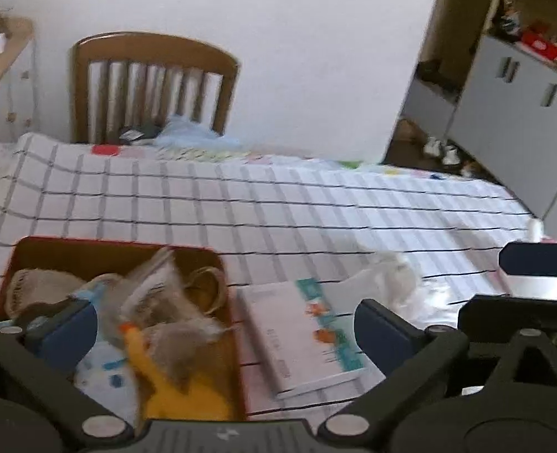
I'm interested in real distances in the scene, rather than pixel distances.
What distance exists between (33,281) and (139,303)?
3.54 inches

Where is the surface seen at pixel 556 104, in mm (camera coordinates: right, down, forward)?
(1608, -650, 1897)

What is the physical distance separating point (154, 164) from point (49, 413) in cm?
52.1

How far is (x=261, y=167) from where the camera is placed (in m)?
0.614

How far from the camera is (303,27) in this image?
1.186m

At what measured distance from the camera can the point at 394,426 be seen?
6.6 centimetres

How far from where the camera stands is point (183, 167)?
0.562 meters

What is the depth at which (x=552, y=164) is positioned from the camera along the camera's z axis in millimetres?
1974

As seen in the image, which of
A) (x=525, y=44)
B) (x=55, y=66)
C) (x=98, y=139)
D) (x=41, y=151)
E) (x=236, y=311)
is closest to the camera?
(x=236, y=311)

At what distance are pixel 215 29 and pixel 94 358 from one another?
1.074 metres

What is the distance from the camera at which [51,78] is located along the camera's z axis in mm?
1017

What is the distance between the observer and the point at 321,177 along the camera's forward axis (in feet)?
2.076

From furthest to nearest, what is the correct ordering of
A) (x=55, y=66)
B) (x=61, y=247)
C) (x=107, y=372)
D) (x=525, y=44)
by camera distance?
(x=525, y=44)
(x=55, y=66)
(x=61, y=247)
(x=107, y=372)

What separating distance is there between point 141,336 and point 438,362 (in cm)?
24.5

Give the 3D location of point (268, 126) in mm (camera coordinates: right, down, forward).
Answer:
(-31, -335, 1376)

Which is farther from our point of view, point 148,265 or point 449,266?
point 449,266

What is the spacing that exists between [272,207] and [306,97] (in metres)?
0.914

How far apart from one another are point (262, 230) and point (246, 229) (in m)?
0.020

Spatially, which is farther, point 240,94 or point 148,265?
point 240,94

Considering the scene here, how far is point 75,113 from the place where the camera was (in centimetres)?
105.1

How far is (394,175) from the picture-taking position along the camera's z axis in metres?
0.704

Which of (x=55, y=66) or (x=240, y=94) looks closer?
(x=55, y=66)

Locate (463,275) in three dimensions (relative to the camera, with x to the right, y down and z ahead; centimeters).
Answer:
(25.6, 6.9, 53.0)
